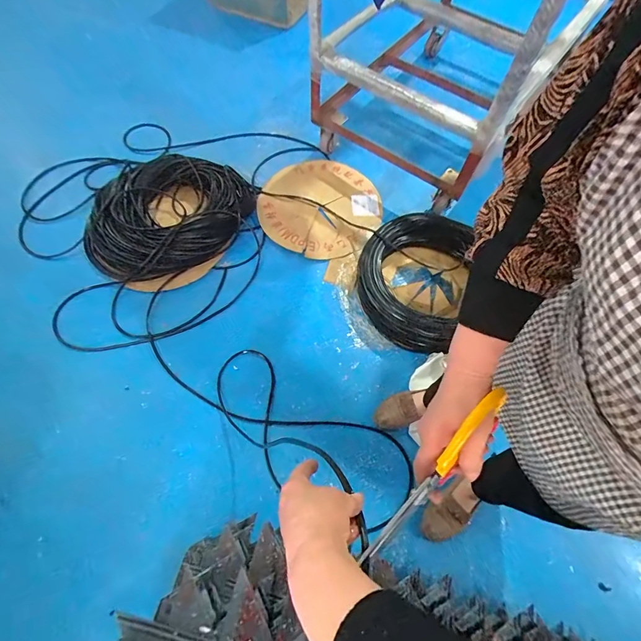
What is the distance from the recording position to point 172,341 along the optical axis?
1.097 metres

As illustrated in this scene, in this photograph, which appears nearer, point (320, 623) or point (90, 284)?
point (320, 623)

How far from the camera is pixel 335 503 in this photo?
12.24 inches

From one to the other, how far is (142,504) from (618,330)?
1.075 meters

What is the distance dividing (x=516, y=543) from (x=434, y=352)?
0.528 metres

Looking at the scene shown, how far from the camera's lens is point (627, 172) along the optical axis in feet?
0.663

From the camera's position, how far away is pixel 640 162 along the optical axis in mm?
194

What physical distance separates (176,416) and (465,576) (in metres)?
0.857

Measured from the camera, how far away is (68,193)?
1.283 metres

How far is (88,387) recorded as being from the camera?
1.040 meters

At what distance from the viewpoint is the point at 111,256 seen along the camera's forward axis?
3.781 feet

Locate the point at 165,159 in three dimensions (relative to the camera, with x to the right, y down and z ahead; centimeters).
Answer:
(-57.7, -60.0, 132.0)

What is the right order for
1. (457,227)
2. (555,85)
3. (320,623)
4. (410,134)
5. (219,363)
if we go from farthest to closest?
(410,134) > (457,227) > (219,363) > (555,85) > (320,623)

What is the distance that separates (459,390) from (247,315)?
2.997 ft

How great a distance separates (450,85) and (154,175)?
1.361 m

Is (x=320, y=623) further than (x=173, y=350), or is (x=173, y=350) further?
(x=173, y=350)

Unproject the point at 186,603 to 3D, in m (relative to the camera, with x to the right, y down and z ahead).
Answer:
(-0.142, 0.299, 0.374)

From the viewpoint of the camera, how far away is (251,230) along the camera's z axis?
4.199ft

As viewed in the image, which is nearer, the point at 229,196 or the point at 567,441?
the point at 567,441

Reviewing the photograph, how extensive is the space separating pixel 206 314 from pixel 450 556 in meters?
0.967

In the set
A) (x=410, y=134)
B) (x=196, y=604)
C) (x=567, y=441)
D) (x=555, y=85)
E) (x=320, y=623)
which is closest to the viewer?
(x=320, y=623)

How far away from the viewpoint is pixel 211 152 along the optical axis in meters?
1.373

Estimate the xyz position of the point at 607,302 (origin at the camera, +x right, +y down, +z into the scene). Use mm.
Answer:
(174, -11, 215)
